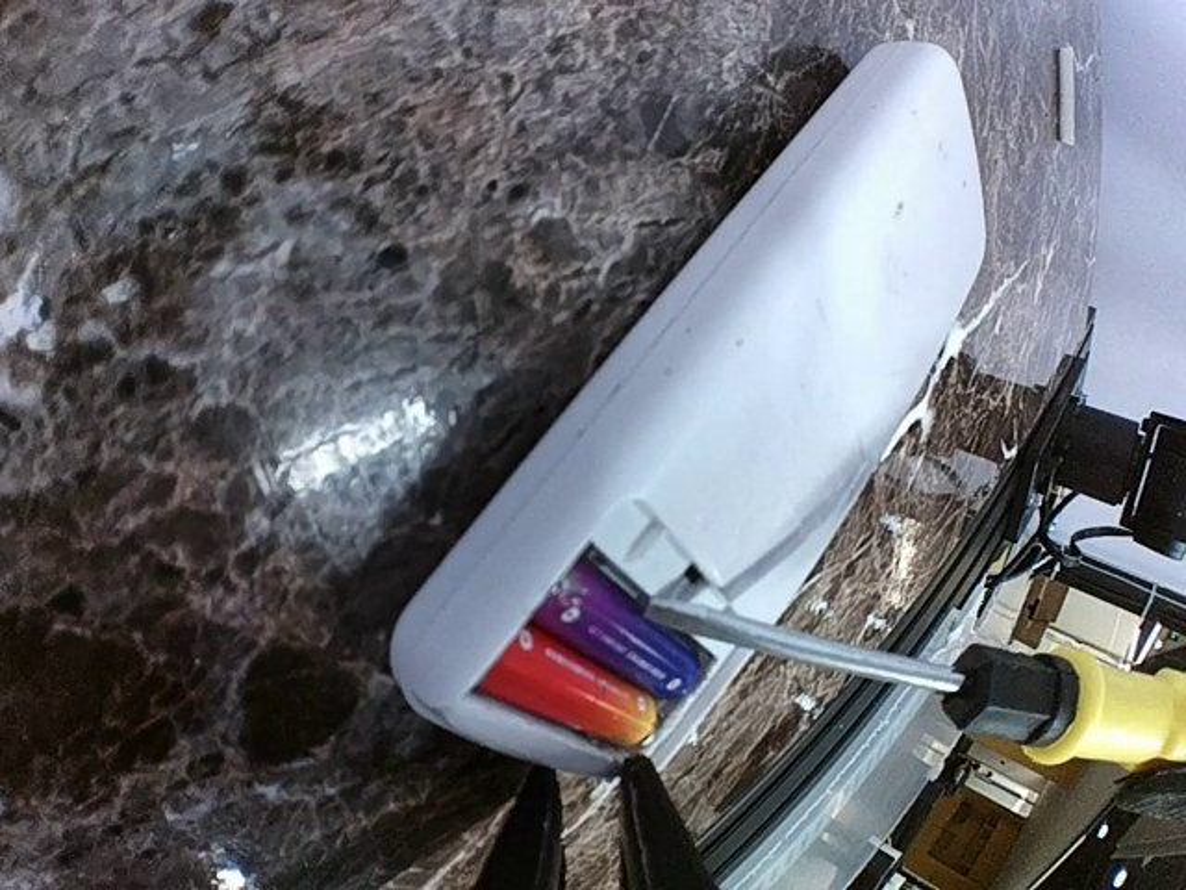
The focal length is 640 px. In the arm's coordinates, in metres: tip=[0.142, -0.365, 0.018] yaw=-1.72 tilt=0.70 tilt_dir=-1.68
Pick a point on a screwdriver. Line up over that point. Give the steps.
Screwdriver: at (1068, 705)
Going straight down, the gripper lands at: (558, 753)
Offset right in the picture ~ 0.045 m
Offset up in the picture ~ 0.021 m
Picture right, in the arm's axes = (cos(yaw), sin(yaw)) = (cos(-1.72), sin(-1.72)) = (-0.149, -0.989)
Picture up, in the arm's axes = (-sin(yaw), cos(yaw)) = (0.989, -0.149)
Move = offset right * picture right + offset up * picture up = 0.045 * (-0.149, -0.989) + 0.021 * (0.989, -0.149) = (0.014, -0.048) m
Target = tip + move = (0.142, -0.365) + (0.014, -0.048) = (0.156, -0.413) m
Length of the move = sqrt(0.014**2 + (-0.048)**2) = 0.050 m
Lined up to begin with (within 0.02 m)? 0.050 >= 0.02, so no
